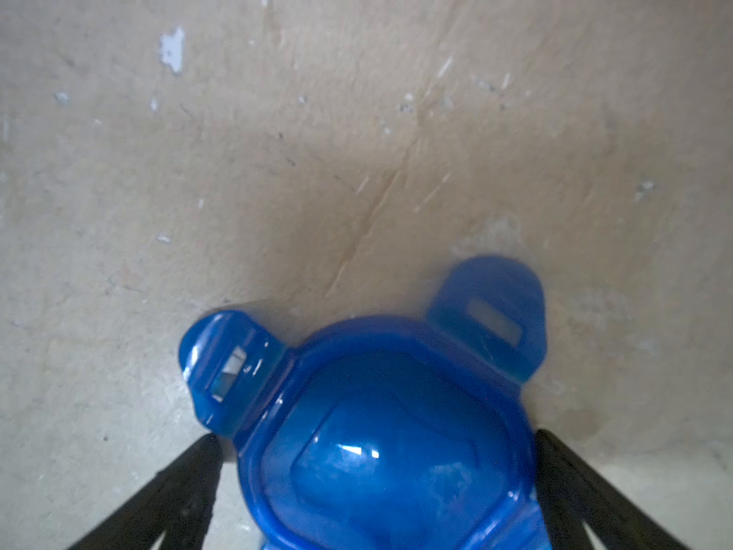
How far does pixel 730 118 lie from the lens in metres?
0.074

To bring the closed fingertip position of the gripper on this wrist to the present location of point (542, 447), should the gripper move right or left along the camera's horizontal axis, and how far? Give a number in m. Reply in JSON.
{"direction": "right", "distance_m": 0.048}

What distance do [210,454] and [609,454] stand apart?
12.3 centimetres

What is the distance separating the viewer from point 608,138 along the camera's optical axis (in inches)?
2.95

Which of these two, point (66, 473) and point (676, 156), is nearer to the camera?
point (676, 156)

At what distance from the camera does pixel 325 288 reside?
85mm

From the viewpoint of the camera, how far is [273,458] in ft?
0.281

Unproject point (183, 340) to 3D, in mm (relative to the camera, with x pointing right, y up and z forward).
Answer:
(-52, -17, 89)

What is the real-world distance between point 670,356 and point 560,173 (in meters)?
0.062

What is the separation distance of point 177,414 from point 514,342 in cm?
10.2

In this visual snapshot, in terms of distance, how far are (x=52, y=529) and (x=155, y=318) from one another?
0.086m

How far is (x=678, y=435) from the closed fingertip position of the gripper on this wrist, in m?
0.096

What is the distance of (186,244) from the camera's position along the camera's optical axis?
83 millimetres

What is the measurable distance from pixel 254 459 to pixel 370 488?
0.033 m

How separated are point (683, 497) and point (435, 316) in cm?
10.7

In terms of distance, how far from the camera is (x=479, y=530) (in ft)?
0.290

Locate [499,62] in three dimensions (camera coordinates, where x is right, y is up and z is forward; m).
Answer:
(0.031, 0.046, 0.072)

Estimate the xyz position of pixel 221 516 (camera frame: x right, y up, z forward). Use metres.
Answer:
(-0.049, -0.076, 0.105)

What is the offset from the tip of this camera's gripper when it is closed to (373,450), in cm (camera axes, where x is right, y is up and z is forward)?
(-0.1, 0.7, -1.4)

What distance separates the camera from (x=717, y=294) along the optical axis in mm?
84

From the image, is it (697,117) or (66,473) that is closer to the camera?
(697,117)

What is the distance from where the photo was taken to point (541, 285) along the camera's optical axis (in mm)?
83

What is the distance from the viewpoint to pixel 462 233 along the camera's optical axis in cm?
8.1

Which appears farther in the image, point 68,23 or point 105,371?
point 105,371

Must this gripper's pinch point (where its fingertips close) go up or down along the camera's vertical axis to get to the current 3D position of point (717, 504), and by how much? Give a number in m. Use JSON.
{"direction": "down", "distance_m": 0.022}
